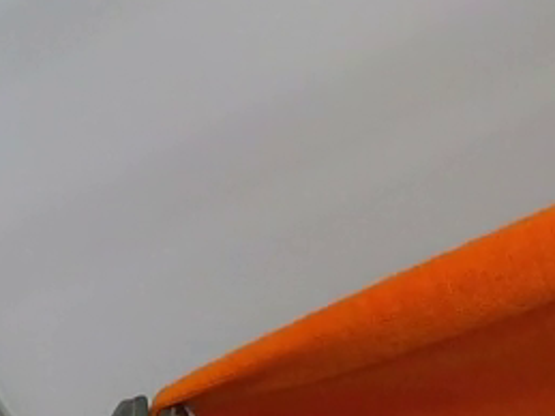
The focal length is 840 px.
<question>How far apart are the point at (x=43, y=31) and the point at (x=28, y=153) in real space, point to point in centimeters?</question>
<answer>10.0</answer>
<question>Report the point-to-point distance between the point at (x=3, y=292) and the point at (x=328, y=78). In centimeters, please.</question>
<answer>33.8</answer>
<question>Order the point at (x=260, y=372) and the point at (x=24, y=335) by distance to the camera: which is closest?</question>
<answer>point at (x=260, y=372)</answer>
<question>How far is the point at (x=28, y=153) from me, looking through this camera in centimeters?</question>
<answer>69.1</answer>
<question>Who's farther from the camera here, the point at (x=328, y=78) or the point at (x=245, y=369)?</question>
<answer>point at (x=328, y=78)</answer>
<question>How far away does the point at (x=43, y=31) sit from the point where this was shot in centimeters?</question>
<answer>65.8</answer>
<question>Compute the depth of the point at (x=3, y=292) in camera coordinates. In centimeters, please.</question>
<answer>73.4</answer>
